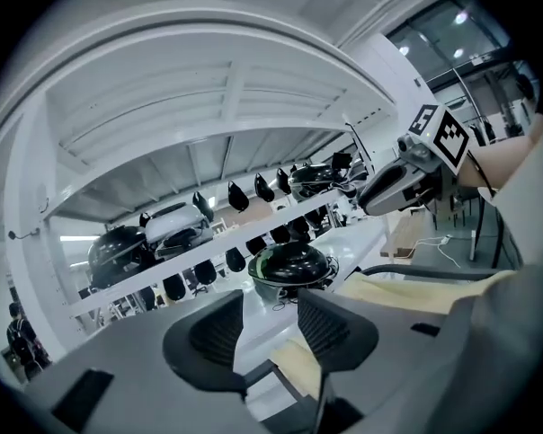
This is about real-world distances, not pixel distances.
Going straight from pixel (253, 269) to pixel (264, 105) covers 220.5 centimetres.
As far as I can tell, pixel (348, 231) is 123.2 centimetres from the camera.
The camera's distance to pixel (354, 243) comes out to 93.5 centimetres.
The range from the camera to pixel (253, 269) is 70.2 centimetres.
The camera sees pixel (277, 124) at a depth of 60.6 centimetres.
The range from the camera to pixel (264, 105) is 171.3 centimetres.
